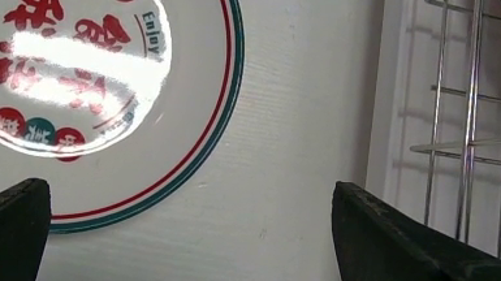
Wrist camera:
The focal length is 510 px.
[INFO] gap fingertips the plate at (x=40, y=20): 171 mm
